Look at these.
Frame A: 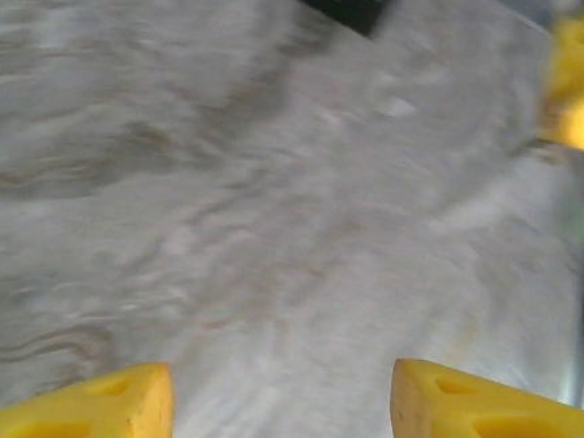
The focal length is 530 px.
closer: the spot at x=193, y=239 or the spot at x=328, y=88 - The spot at x=193, y=239
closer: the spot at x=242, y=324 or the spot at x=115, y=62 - The spot at x=242, y=324
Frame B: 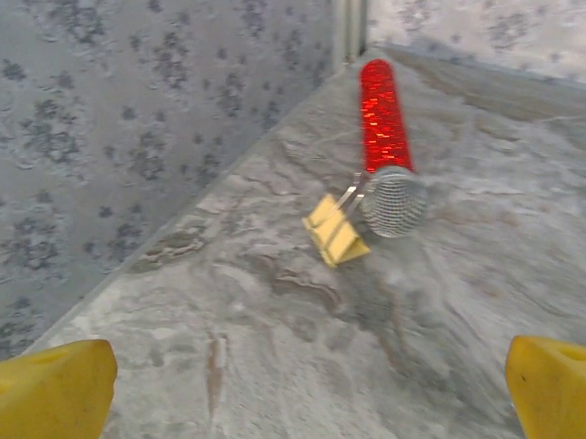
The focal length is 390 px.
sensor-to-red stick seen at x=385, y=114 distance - 346 millimetres
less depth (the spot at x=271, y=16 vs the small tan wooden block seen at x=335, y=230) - The small tan wooden block seen at x=335, y=230
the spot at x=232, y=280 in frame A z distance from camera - 352 millimetres
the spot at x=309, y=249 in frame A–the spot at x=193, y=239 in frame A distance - 83 millimetres
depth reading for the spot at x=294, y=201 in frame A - 393 millimetres
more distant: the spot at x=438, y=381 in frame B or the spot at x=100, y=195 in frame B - The spot at x=100, y=195 in frame B
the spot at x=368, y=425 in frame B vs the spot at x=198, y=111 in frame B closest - The spot at x=368, y=425 in frame B
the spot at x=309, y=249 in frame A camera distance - 379 millimetres
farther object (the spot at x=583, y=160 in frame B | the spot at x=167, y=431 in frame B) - The spot at x=583, y=160 in frame B
